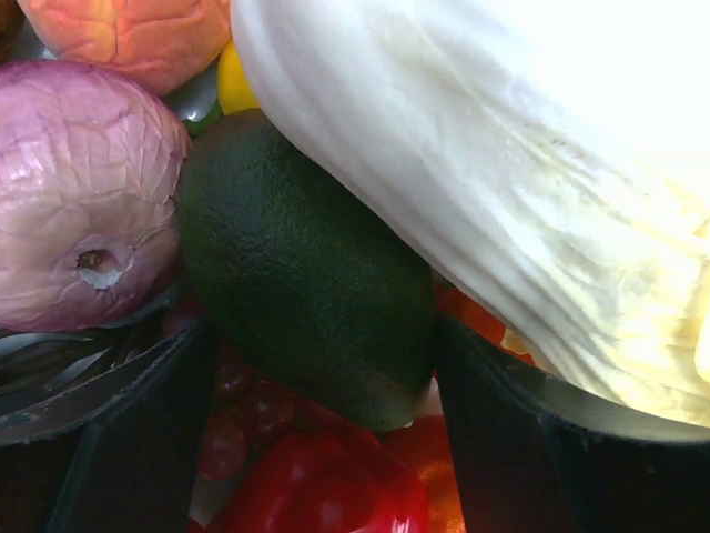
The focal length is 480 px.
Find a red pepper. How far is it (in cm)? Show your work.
Location: (324, 485)
Opposite edges: (244, 479), (418, 479)
Size in the image = 418 - 244 = 174 px
Physical size ~ 5.3 cm
Depth = focal length * physical size / size in the image = 480 * 5.3 / 174 = 14.6 cm
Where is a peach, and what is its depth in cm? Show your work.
Location: (154, 39)
Opposite edges: (47, 47), (223, 47)
Size in the image = 223 - 47 = 176 px
Physical size ~ 4.7 cm
Depth = focal length * physical size / size in the image = 480 * 4.7 / 176 = 12.8 cm
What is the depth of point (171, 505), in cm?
10.8
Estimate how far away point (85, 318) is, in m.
0.121
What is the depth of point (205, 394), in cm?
13.8
